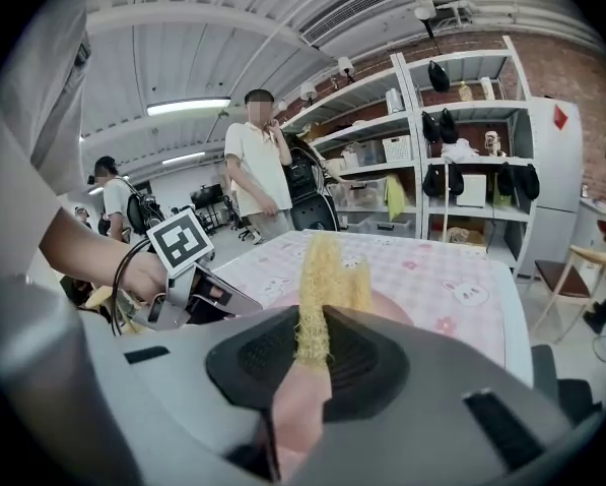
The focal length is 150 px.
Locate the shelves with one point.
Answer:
(460, 169)

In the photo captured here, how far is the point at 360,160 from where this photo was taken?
142.0 centimetres

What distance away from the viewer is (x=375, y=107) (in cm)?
138.1

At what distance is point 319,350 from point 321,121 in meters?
2.638

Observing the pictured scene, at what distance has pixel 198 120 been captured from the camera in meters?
2.352

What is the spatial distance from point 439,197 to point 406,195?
13.46 inches

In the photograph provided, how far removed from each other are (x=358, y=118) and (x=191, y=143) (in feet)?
14.643

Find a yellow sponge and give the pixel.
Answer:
(327, 276)

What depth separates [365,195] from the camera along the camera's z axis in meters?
1.389

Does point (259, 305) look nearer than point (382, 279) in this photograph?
Yes

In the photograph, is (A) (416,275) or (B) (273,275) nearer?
(A) (416,275)

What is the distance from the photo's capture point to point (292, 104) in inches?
87.17

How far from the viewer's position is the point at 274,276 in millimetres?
418

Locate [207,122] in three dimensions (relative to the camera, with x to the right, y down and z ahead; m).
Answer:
(-2.231, -2.689, 2.575)

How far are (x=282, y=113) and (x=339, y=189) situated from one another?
235.6 cm

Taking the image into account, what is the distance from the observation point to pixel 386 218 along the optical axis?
4.799ft

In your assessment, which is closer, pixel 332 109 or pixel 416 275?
pixel 416 275

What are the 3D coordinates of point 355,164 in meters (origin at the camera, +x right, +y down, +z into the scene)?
(0.602, -0.899, 1.553)

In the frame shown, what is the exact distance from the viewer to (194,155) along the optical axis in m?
3.389
